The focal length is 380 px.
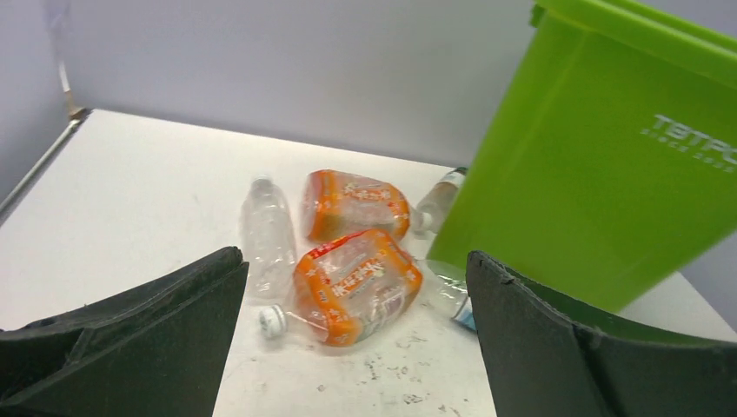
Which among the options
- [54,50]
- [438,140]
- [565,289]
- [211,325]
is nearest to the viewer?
[211,325]

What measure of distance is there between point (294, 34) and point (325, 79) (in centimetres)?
8.8

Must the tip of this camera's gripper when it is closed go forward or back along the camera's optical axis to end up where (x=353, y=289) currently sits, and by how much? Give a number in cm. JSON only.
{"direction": "forward", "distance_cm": 28.7}

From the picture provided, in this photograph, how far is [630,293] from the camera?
42.2 centimetres

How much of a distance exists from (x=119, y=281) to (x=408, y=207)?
37.8 cm

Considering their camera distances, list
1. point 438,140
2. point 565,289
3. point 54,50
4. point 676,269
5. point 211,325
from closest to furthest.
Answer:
1. point 211,325
2. point 676,269
3. point 565,289
4. point 54,50
5. point 438,140

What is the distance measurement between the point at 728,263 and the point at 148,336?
3.204 ft

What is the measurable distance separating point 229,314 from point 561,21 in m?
0.352

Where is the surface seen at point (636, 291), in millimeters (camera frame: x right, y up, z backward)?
(303, -88, -417)

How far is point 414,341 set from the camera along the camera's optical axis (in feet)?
1.520

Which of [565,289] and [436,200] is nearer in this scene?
[565,289]

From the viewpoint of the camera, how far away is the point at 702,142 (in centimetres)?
31.5

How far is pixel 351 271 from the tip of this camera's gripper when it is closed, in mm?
306

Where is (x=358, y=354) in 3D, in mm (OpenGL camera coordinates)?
(-9, -162, -432)

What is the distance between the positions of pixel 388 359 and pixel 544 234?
0.231m

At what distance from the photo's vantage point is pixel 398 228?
53.2 cm

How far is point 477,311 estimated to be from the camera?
0.132 meters

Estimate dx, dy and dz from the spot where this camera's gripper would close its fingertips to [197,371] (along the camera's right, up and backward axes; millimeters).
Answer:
(-44, -29, 41)

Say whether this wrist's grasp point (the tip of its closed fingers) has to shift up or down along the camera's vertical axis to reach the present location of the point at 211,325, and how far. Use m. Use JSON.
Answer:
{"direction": "down", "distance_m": 0.018}

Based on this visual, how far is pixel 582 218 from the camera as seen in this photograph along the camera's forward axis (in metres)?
0.401

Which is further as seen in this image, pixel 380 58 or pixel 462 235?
pixel 380 58

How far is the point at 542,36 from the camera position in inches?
13.54

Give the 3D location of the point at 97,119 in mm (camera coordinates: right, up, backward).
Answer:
(-437, 153, -605)

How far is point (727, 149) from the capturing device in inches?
12.16

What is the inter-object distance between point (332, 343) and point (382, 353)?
67 millimetres

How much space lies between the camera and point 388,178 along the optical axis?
0.707 metres

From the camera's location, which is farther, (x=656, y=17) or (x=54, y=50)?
(x=54, y=50)
